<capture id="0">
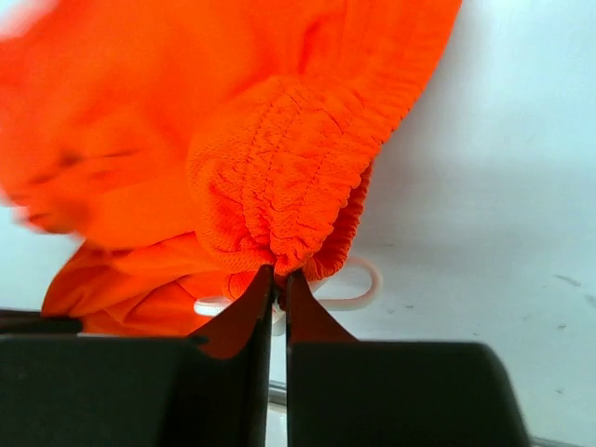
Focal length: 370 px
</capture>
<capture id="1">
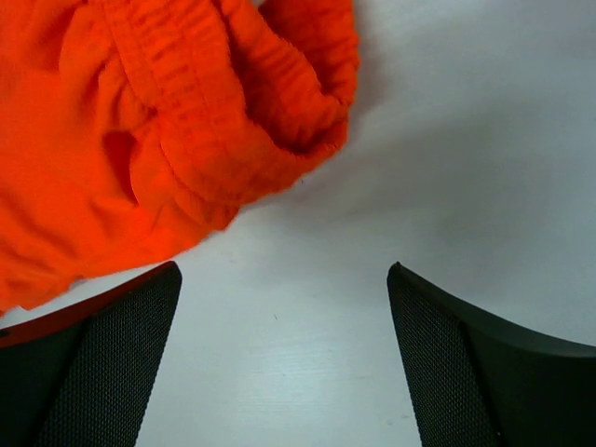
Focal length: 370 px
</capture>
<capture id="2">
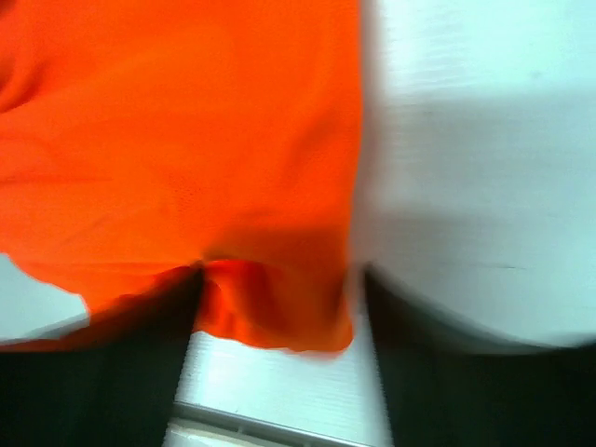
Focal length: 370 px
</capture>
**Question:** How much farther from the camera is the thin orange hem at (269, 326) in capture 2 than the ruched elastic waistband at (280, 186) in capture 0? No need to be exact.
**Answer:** 27 mm

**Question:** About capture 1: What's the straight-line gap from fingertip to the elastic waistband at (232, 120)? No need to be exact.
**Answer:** 61 mm

